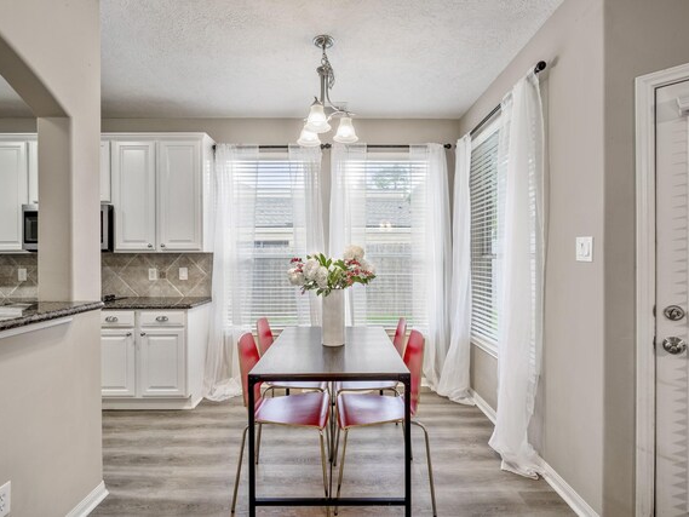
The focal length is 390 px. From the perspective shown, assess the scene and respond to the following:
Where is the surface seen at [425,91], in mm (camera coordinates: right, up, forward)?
(683, 1407, 3285)

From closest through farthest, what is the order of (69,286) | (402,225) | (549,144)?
1. (69,286)
2. (549,144)
3. (402,225)

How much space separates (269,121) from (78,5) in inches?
81.5

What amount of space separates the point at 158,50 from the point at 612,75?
2.69m

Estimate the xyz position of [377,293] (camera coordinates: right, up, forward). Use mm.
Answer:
(323, -348, 3861)

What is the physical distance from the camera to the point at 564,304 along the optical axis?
7.05ft

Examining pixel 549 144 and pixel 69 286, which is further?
pixel 549 144

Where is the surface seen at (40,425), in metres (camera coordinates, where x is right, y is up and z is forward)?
(-1.29, -0.71, 1.65)

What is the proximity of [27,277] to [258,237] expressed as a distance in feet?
7.49

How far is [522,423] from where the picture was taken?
2351mm

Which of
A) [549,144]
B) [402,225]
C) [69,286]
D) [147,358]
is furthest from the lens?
[402,225]

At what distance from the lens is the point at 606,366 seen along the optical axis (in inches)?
72.0

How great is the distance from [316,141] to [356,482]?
6.72ft

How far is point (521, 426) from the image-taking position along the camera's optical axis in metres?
2.35

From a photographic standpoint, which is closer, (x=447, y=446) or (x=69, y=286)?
(x=69, y=286)

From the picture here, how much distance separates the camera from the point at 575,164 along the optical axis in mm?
2037

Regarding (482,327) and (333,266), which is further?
(482,327)

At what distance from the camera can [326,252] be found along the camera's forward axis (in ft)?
12.5

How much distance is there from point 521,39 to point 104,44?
8.88ft

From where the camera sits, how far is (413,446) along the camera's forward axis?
2.65 metres

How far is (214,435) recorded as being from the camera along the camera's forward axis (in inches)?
112

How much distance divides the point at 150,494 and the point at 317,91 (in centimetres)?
306

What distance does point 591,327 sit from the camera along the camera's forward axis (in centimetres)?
192
